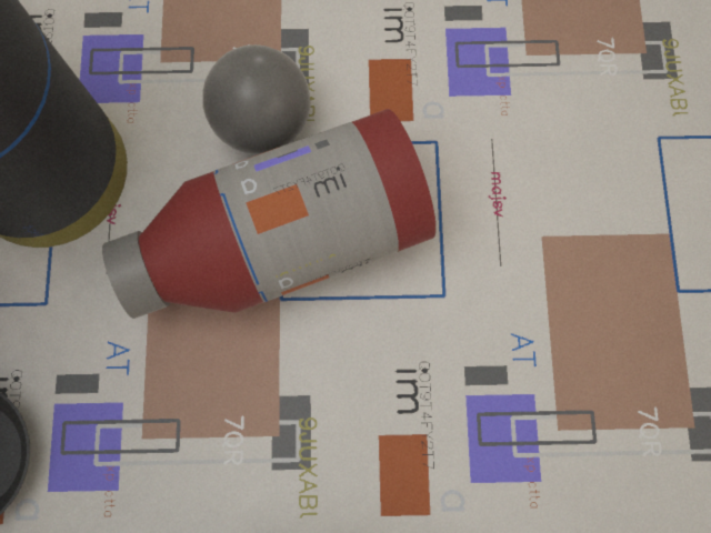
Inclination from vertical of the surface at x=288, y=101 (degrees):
41
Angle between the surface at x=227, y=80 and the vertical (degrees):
66
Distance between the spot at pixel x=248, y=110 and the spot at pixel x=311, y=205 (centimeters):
5.0
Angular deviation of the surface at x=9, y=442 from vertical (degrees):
90
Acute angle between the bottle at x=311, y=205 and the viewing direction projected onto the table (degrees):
69
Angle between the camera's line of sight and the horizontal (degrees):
76
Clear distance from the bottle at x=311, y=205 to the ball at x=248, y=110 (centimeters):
0.5
